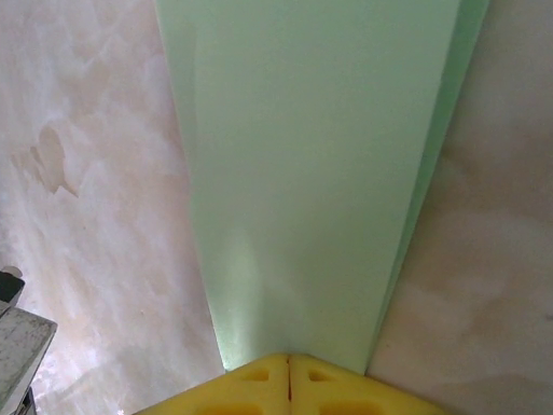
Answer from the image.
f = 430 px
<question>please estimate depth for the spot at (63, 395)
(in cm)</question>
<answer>I'd say 28.0 centimetres.</answer>
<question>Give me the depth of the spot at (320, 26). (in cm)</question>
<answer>6.3 centimetres, roughly.</answer>
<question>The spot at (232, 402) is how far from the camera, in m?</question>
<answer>Around 0.070 metres.</answer>
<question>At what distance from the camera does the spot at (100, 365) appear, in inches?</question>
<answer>About 7.8 inches.</answer>
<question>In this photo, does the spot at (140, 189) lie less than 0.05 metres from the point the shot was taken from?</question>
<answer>no</answer>
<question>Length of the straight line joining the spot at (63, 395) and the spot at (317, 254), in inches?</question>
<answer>Close to 10.9 inches.</answer>
